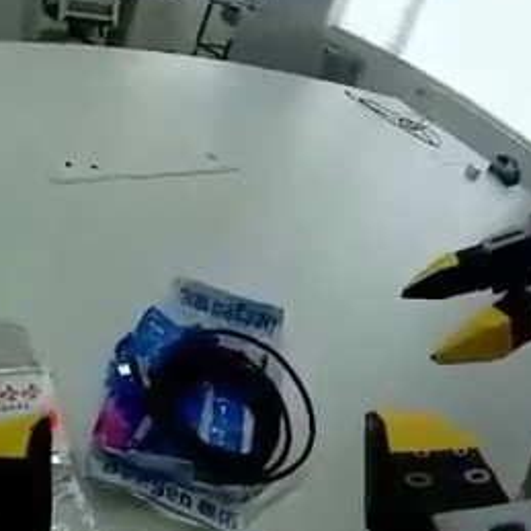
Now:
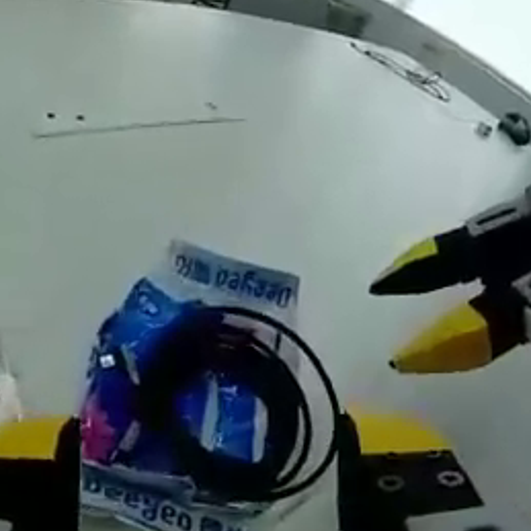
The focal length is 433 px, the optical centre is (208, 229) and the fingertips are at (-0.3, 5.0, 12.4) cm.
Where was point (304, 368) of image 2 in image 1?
[286, 382]
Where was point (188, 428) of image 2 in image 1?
[189, 424]
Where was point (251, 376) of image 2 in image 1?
[241, 387]
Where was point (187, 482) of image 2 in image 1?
[189, 465]
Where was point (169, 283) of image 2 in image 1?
[173, 311]
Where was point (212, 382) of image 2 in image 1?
[209, 390]
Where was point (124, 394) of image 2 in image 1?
[137, 396]
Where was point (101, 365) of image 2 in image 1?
[119, 373]
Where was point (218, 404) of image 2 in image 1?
[213, 408]
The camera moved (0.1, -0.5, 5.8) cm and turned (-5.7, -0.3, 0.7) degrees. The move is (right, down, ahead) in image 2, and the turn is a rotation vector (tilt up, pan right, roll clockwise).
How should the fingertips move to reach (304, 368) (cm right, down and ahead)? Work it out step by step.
Same point in image 1: (286, 382)
Lens distortion: too large to triangulate
Depth by eye ≈ 29.7 cm
Right of the camera ≈ 7.0 cm
Down from the camera ≈ 10.0 cm
Offset = (right, down, depth) − fingertips = (7.0, 10.0, 29.7) − (-0.3, 5.0, 12.4) = (7.3, 5.0, 17.3) cm
Would the fingertips close on that exact spot? no
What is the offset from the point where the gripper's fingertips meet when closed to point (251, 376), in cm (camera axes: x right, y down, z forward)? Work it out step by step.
Same point in image 1: (241, 387)
Lens distortion: too large to triangulate
Depth by eye ≈ 25.4 cm
Right of the camera ≈ 2.6 cm
Down from the camera ≈ 9.0 cm
Offset = (right, down, depth) − fingertips = (2.6, 9.0, 25.4) − (-0.3, 5.0, 12.4) = (2.9, 4.0, 13.0) cm
Would the fingertips close on that exact spot? no
